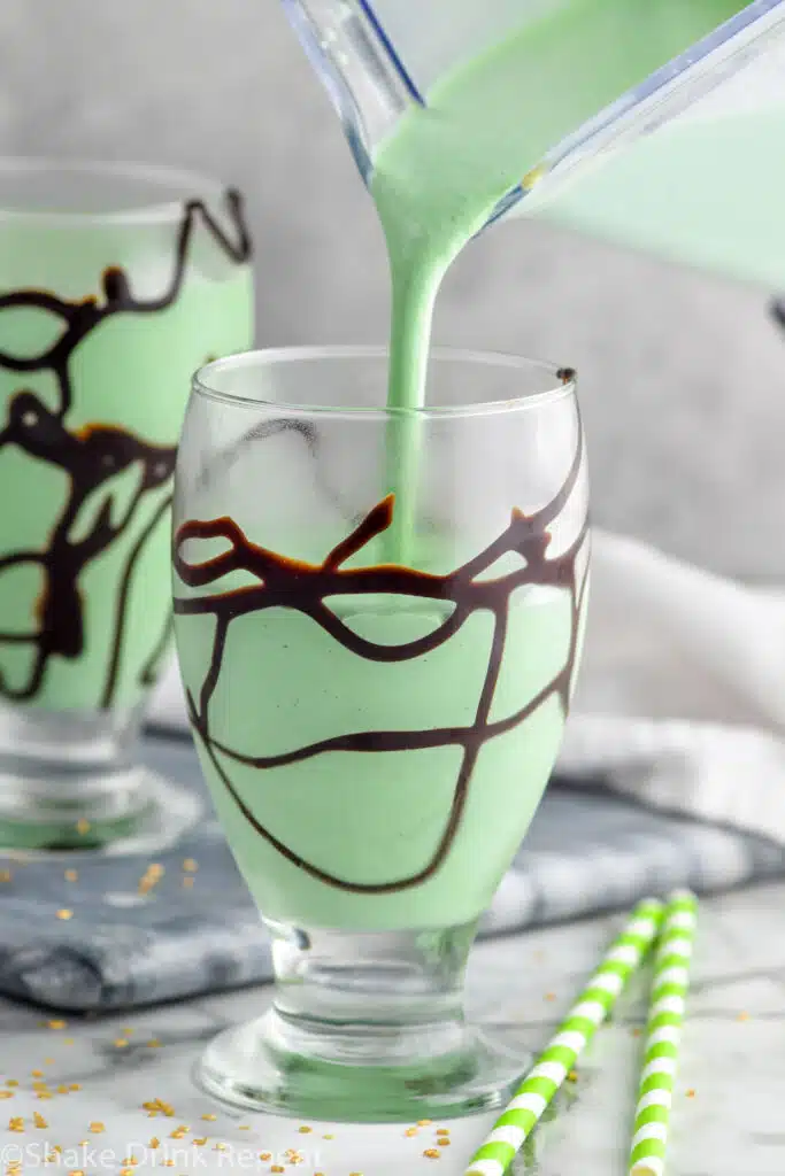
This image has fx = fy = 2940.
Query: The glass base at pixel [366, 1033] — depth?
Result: 59.4 centimetres
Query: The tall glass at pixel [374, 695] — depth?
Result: 56.4 centimetres
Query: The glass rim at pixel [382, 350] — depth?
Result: 61.7 centimetres
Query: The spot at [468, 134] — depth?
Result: 58.7 centimetres
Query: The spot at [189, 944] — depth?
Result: 64.3 centimetres
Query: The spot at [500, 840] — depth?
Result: 59.2 centimetres
